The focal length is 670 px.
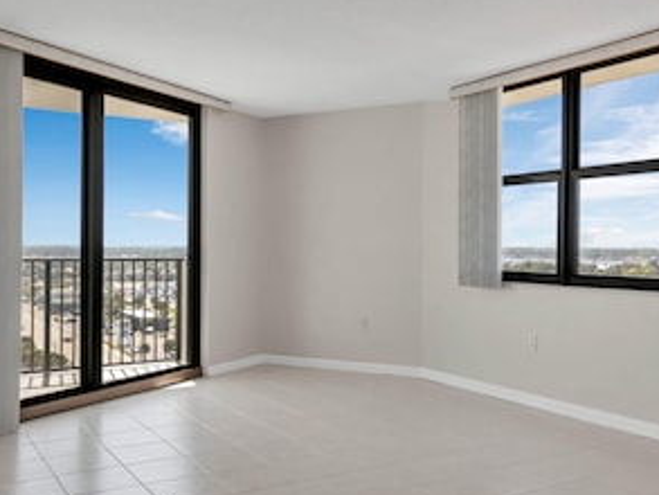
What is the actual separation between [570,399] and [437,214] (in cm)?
196

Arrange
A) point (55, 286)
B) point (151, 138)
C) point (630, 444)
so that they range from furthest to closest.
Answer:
1. point (151, 138)
2. point (55, 286)
3. point (630, 444)

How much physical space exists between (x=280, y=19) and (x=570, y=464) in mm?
2960

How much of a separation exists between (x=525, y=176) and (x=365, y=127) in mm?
1691

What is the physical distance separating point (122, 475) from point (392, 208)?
357 cm

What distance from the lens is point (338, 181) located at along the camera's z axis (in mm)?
6407

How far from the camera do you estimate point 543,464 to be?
12.2 ft

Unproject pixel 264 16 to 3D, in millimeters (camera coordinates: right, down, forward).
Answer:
(-367, -1293, 3774)

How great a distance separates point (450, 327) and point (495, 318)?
51 centimetres

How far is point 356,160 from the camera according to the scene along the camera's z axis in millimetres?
6336

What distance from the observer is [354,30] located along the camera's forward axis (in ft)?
13.1

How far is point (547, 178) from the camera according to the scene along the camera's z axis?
5.06m

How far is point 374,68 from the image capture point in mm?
4897

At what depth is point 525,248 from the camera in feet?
17.2

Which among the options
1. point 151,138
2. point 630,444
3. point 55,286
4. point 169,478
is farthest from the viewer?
point 151,138

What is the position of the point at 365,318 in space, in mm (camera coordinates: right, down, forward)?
(333, 660, 6279)

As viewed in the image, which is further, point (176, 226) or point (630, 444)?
point (176, 226)

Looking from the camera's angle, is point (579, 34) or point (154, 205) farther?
point (154, 205)

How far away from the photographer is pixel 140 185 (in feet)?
18.6

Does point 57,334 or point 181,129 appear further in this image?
point 181,129

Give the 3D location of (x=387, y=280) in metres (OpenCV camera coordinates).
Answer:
(0.54, 0.30, 6.20)

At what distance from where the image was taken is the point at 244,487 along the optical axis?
3306 mm

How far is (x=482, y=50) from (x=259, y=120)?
108 inches
